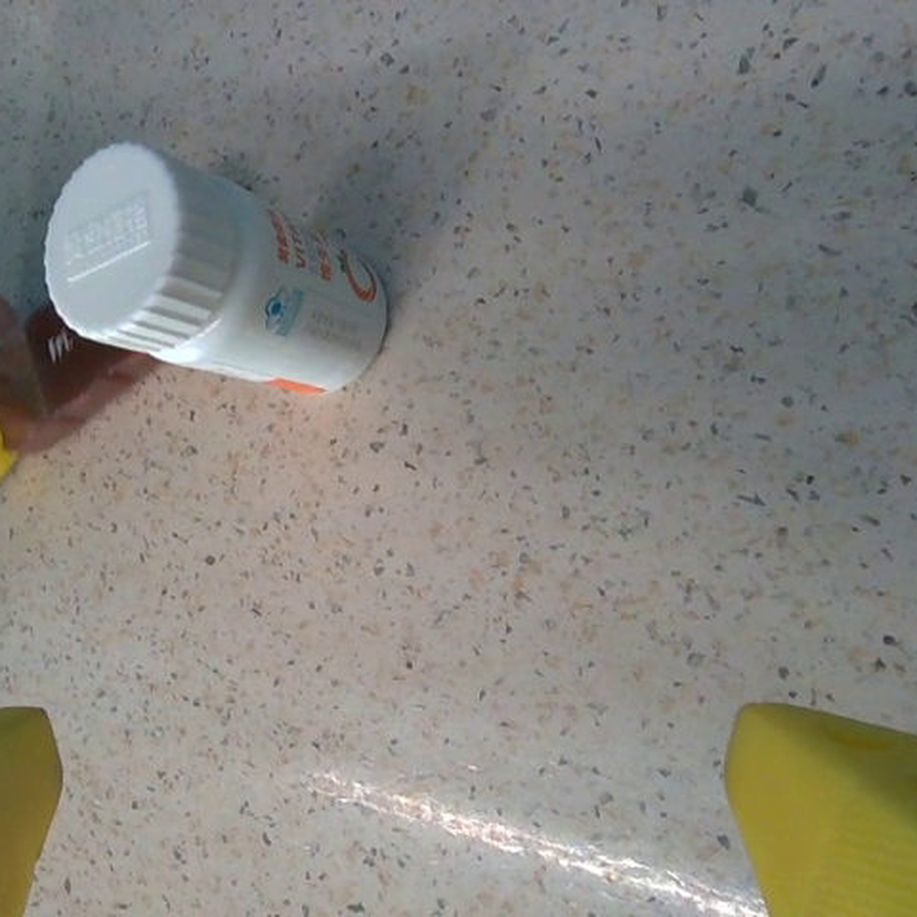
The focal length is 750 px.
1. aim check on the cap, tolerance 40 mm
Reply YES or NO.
NO
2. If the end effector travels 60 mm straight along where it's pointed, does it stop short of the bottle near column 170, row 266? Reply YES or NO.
YES
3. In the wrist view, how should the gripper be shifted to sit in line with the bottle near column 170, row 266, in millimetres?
42 to the left, then 43 up
